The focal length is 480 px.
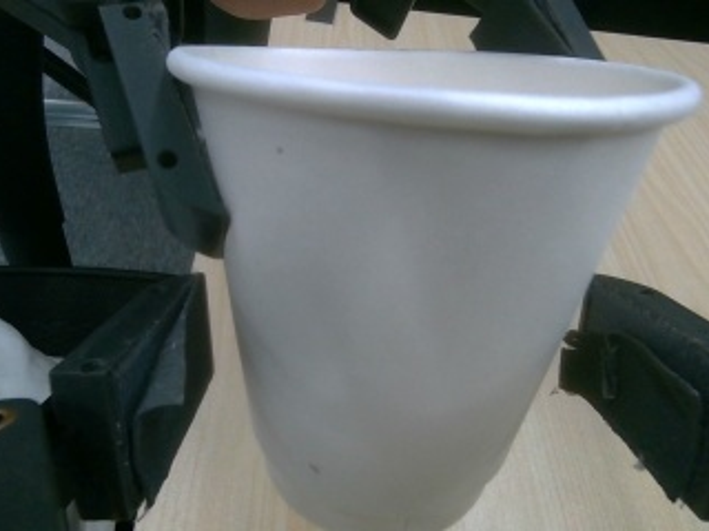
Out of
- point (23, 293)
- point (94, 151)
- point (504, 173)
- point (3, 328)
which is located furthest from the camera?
point (94, 151)

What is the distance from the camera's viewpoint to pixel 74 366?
61 millimetres

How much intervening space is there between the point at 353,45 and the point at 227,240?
0.297 meters

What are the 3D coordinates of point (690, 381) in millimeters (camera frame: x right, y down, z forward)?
(48, 16, 68)

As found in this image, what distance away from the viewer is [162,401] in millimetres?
68

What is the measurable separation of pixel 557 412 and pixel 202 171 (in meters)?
0.175

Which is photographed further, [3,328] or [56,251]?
[56,251]

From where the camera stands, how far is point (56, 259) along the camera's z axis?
42.3 cm

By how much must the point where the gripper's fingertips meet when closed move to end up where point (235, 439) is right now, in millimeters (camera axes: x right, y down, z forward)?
(-50, 56, 59)

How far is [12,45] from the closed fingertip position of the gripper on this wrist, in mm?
295

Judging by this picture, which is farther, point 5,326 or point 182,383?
point 5,326

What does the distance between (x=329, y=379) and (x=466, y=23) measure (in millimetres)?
375

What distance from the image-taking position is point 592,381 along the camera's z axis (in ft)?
0.283

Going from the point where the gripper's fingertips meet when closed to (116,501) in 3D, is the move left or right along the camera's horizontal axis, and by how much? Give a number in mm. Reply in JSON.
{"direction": "left", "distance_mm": 39}

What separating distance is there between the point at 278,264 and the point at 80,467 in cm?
3.7

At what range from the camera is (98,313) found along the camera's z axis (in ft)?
1.174

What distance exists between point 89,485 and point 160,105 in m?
0.055

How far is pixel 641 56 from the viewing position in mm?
378

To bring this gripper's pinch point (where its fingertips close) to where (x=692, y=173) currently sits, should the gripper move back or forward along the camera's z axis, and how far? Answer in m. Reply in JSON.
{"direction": "forward", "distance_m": 0.186}

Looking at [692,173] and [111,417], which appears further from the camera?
[692,173]

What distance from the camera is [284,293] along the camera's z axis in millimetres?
65

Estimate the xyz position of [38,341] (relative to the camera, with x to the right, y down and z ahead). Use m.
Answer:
(-0.225, 0.054, 0.338)

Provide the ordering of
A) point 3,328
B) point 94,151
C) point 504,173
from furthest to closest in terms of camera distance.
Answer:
point 94,151 → point 3,328 → point 504,173

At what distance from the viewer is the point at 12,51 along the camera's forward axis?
0.912 ft

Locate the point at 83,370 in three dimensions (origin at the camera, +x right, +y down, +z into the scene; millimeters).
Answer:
(-35, 13, 61)

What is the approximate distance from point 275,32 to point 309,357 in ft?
1.068

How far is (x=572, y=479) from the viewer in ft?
0.588
